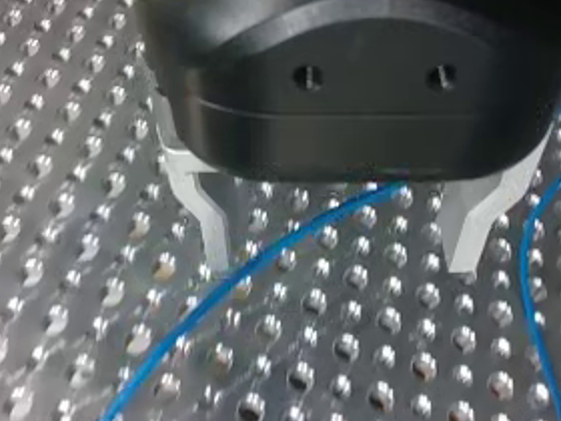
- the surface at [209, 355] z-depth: 21 centimetres
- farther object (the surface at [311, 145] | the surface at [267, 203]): the surface at [267, 203]
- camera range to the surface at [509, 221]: 25 centimetres
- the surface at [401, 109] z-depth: 9 centimetres
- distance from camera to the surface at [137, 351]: 20 centimetres
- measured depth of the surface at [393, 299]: 23 centimetres
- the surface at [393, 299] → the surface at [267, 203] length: 6 centimetres
